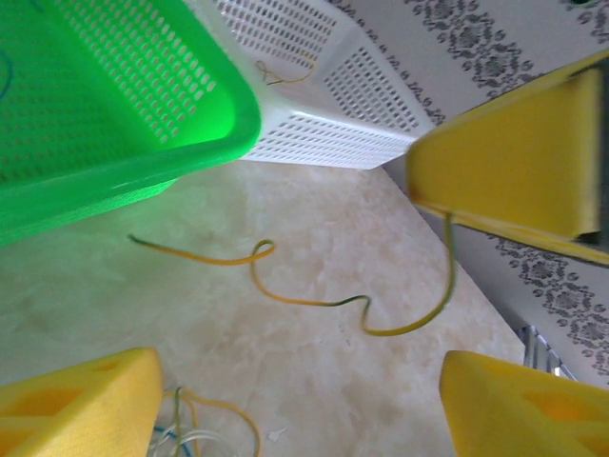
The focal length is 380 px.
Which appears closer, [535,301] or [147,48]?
[147,48]

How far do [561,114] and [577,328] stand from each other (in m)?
0.671

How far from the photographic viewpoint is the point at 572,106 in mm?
73

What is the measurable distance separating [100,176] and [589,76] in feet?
0.543

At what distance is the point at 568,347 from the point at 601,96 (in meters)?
0.688

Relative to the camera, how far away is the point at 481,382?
75mm

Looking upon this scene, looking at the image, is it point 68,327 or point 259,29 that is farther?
point 259,29

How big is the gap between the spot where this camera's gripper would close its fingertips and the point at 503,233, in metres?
0.063

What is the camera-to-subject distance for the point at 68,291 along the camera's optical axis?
0.706 ft

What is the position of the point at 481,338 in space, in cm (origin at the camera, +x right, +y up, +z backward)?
(24.6, -14.3, -49.6)

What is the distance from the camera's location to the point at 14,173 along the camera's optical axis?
0.229 metres

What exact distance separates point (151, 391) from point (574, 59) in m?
0.637

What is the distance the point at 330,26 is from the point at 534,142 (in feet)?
1.852

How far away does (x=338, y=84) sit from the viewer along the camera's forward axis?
594 mm

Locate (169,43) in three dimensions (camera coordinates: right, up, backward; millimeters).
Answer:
(-97, 143, -282)

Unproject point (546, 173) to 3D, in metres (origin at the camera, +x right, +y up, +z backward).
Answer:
(0.052, 0.012, -0.077)

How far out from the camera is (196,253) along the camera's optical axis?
0.287 metres

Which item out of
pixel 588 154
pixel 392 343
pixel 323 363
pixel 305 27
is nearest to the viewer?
pixel 588 154

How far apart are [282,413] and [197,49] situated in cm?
26.9

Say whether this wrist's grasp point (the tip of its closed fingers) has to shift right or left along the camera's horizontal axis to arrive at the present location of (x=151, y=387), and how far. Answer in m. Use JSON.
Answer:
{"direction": "left", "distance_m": 0.036}

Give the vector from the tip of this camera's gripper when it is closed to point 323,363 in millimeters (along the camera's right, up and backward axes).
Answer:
(19, -73, -210)

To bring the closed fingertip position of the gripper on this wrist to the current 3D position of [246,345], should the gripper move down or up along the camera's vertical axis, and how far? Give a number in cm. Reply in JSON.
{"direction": "down", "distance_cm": 4.7}

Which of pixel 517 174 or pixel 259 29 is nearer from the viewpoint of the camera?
pixel 517 174

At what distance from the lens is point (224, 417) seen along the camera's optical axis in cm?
23.1

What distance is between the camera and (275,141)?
34.3 cm

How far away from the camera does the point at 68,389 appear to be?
72mm

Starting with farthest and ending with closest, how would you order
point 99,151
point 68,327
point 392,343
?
point 392,343, point 99,151, point 68,327
